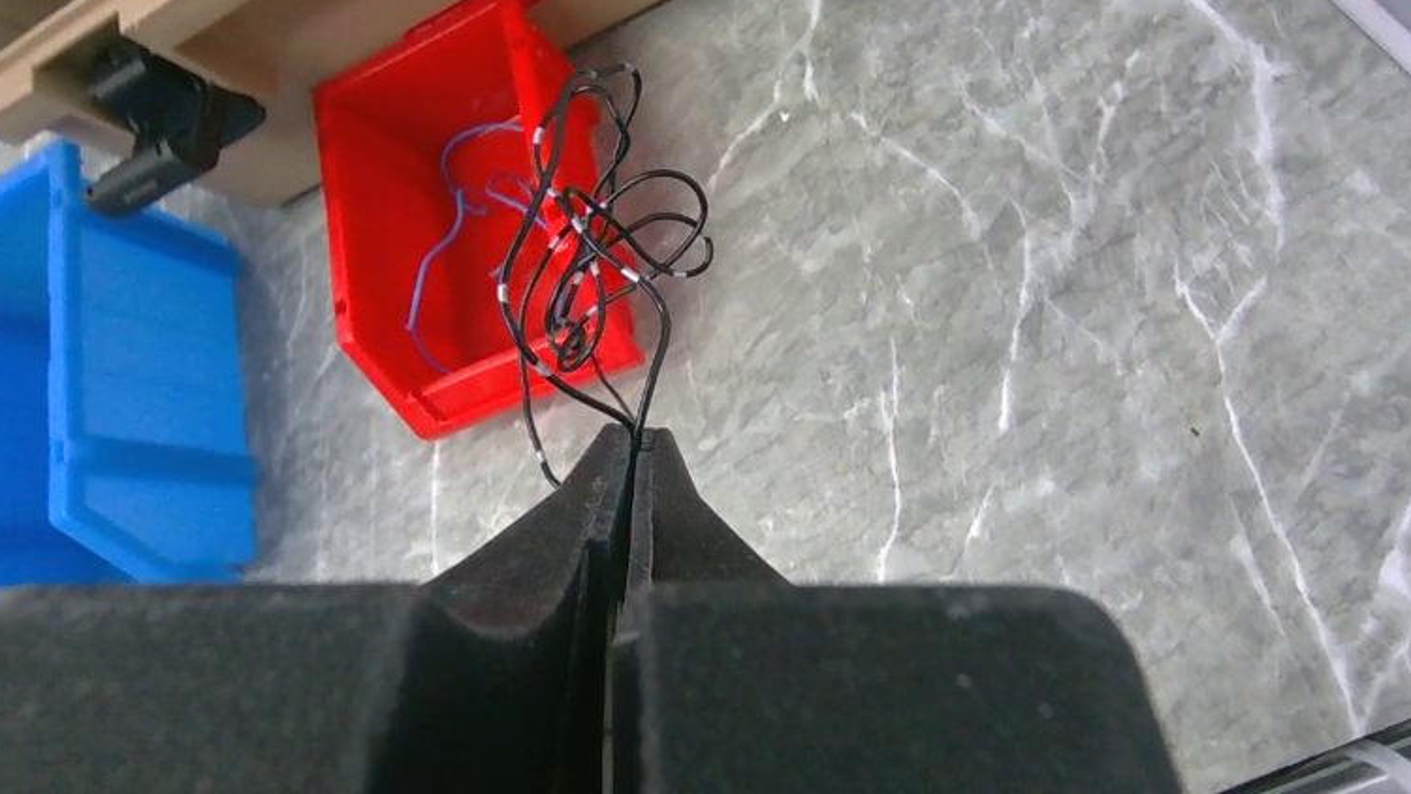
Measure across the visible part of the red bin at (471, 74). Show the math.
Actual span ≈ 19.1 cm
Edge pixels: (436, 16), (476, 421)
Span in the image = √((476 − 436)² + (421 − 16)²) = 407 px
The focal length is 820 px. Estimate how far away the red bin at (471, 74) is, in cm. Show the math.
Depth = focal length × actual span / span in the image = 820 × 19.1 / 407 = 38.5 cm
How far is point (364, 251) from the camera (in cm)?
38.4
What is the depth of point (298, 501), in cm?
45.2
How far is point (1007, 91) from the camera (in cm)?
35.5
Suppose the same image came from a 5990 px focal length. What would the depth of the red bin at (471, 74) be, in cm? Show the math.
Depth = focal length × actual span / span in the image = 5990 × 19.1 / 407 = 281.1 cm
